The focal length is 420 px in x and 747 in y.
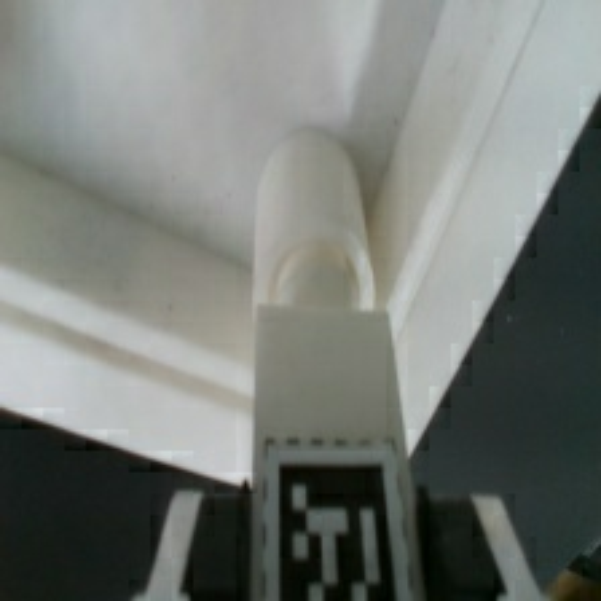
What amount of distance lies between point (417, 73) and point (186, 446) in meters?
0.090

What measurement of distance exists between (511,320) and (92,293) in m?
0.140

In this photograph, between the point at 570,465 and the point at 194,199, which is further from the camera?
the point at 570,465

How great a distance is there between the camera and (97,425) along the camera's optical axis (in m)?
0.124

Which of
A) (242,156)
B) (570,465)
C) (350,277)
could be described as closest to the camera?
(350,277)

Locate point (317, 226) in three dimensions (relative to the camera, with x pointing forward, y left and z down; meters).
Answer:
(0.099, -0.003, -0.009)

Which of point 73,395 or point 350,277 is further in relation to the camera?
point 73,395

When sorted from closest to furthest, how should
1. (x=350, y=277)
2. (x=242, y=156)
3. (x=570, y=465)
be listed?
(x=350, y=277) → (x=242, y=156) → (x=570, y=465)

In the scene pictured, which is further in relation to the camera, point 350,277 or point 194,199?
point 194,199

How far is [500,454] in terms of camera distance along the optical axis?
0.190 meters

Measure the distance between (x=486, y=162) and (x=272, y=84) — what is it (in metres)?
0.054

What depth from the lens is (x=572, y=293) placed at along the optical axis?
6.10 inches

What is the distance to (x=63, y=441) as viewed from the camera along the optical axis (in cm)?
16.7

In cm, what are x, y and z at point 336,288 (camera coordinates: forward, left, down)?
(9.7, -0.7, -0.1)

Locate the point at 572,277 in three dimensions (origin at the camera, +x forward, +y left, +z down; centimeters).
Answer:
(15.2, -9.6, -0.4)

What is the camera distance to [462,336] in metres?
0.120

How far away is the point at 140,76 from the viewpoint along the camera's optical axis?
10.9cm

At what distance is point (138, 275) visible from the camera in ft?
0.377

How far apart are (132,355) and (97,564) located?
118 millimetres

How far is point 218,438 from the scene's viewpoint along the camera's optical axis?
12.9 centimetres

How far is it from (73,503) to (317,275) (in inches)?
5.57

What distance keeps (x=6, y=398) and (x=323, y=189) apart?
0.309 ft

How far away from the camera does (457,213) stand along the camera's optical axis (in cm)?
10.3
